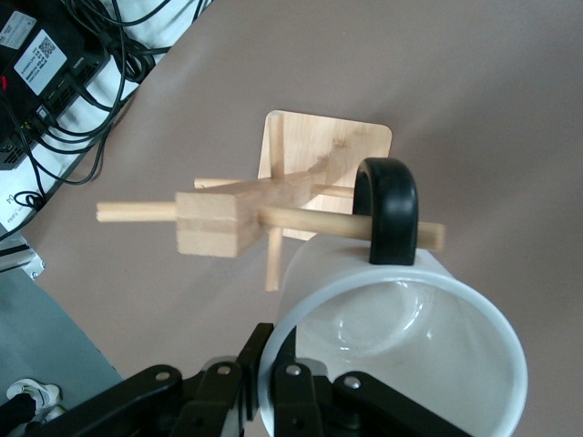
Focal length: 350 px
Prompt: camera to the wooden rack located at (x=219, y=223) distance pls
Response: Approx. 0.139 m.

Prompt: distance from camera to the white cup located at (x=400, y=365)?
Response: Approx. 0.187 m.

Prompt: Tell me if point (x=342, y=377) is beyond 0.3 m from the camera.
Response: No.

